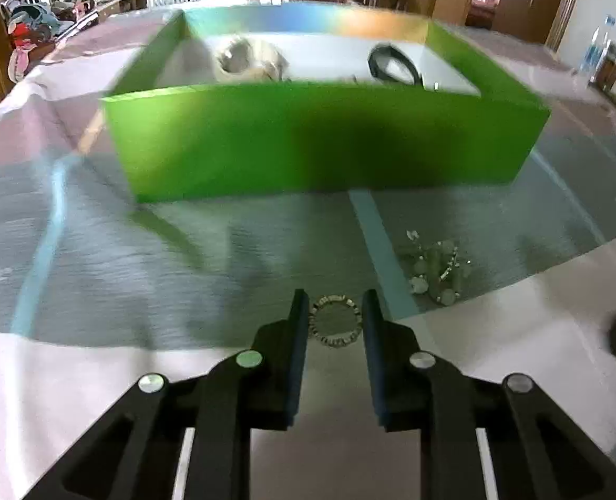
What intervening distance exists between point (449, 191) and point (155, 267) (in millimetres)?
189

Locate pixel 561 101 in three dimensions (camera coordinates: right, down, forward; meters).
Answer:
(0.427, -0.241, 0.376)

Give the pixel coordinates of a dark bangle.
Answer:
(394, 64)

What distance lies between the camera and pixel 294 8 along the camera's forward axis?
25.4 centimetres

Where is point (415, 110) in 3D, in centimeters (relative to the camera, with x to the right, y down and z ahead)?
(5.5, -7.2, 15.0)

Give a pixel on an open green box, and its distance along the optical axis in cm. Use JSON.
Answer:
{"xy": [328, 141], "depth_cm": 16.2}

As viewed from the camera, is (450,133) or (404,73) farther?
(404,73)

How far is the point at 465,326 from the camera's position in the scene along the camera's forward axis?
0.147 metres

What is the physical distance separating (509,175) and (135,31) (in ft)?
1.878

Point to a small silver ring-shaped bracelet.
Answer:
(336, 321)

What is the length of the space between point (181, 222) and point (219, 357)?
0.259ft

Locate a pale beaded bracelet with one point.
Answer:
[249,59]

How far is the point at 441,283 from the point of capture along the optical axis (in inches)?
6.29

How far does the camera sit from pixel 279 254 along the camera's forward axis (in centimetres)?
16.4

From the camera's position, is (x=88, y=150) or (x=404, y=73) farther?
(x=404, y=73)

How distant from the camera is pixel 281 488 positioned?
0.330ft

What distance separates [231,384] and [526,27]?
3.465 metres

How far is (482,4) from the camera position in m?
2.624

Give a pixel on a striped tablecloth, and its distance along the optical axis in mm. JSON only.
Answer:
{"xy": [71, 251], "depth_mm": 151}

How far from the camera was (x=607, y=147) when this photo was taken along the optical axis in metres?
0.306

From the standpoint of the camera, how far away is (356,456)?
110 millimetres

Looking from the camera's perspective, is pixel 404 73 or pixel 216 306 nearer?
pixel 216 306
